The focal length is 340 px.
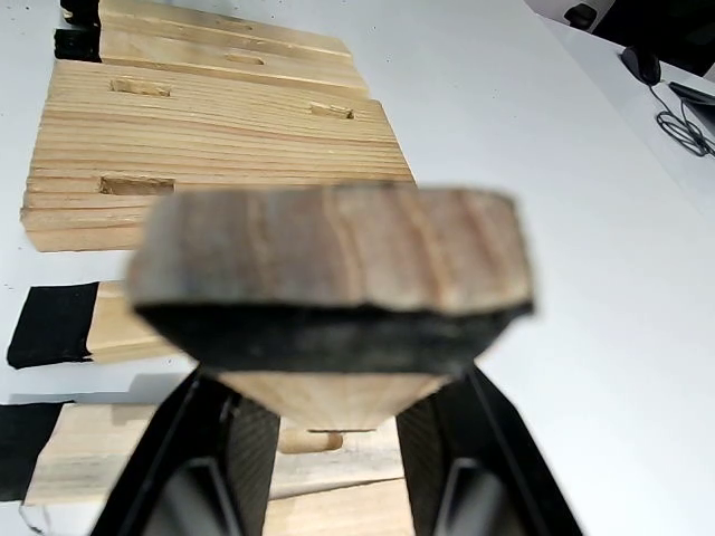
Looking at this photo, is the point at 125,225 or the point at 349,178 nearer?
the point at 125,225

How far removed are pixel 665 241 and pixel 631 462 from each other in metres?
0.267

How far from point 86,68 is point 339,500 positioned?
0.299m

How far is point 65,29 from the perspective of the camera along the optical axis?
10.05 inches

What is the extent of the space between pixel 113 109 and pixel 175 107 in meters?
0.035

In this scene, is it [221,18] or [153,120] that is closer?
[153,120]

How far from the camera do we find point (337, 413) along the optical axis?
75mm

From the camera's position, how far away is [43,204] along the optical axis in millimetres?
166

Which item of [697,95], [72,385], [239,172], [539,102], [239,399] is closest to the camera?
[239,399]

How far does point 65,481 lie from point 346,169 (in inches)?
8.80

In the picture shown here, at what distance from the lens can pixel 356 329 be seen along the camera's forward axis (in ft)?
0.139

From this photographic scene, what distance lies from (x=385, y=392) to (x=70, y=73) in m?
0.285

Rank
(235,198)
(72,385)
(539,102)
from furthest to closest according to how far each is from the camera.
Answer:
(539,102), (72,385), (235,198)

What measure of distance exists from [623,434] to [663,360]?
0.092m

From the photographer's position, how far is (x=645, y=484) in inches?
8.43

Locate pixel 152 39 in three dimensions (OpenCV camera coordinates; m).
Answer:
(-0.151, -0.190, 0.258)

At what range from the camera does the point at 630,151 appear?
446 millimetres

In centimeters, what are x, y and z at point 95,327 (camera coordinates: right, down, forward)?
(-12.0, 1.9, 16.0)

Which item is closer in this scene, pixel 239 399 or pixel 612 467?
pixel 239 399

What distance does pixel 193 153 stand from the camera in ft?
0.682

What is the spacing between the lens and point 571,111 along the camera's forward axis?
453mm

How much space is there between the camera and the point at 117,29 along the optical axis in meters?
0.255

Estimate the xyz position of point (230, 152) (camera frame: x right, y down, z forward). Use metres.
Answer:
(-0.076, -0.086, 0.217)
